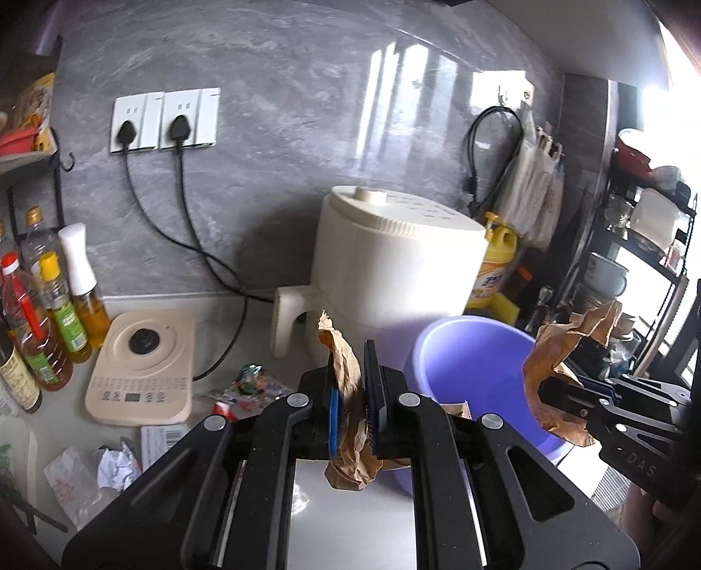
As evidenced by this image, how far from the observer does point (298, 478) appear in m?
0.241

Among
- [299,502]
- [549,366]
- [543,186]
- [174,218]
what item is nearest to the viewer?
[549,366]

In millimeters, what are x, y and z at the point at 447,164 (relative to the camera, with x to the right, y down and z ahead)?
(197, -237, 482)

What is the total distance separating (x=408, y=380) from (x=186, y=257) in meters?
0.385

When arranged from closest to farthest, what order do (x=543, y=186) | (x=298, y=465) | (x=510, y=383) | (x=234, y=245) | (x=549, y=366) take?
(x=549, y=366) → (x=298, y=465) → (x=510, y=383) → (x=234, y=245) → (x=543, y=186)

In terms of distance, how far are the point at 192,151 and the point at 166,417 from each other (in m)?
0.361

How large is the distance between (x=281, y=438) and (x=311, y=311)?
1.035 feet

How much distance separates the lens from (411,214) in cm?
29.1

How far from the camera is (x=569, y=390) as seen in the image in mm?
113

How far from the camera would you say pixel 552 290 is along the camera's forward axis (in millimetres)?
529

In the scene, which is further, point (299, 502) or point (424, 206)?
point (424, 206)

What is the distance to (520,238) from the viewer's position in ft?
1.944

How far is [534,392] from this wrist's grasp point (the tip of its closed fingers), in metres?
0.129

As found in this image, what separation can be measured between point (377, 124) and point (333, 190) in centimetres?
16.9

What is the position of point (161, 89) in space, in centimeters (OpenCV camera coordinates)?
(-26.9, -27.5, 23.8)

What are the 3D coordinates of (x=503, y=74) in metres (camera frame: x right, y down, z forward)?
(0.355, -0.478, 0.406)

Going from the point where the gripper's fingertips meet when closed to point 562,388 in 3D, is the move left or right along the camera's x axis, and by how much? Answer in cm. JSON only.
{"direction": "right", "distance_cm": 13.1}

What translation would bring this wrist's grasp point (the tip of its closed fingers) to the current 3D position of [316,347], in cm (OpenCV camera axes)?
(-4.7, 5.9, 24.6)

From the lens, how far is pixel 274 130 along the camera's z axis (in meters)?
0.345

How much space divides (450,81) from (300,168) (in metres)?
0.343

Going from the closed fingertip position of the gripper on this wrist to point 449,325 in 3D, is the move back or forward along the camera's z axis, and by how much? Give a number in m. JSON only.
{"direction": "forward", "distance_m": 0.144}

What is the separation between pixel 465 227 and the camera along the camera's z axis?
0.290 m

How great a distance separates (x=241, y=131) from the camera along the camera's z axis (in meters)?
0.327

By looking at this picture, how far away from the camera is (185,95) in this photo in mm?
258

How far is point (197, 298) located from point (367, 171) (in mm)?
370

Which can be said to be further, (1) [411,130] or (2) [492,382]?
(1) [411,130]

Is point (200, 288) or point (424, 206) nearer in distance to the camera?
point (424, 206)
